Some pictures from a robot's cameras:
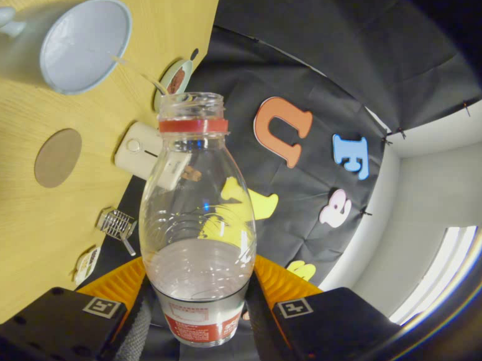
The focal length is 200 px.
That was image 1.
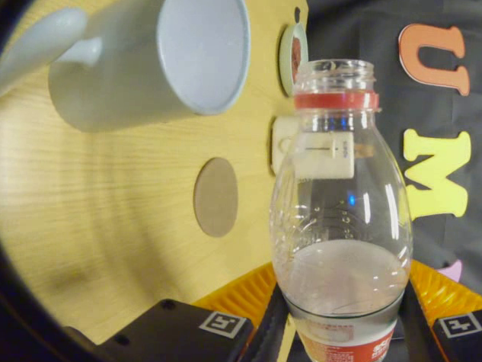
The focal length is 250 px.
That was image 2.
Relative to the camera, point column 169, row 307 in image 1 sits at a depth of 9.2cm.
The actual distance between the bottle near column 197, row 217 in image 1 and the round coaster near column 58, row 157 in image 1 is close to 29.5cm.
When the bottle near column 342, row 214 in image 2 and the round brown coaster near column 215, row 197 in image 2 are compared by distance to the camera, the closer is the bottle.
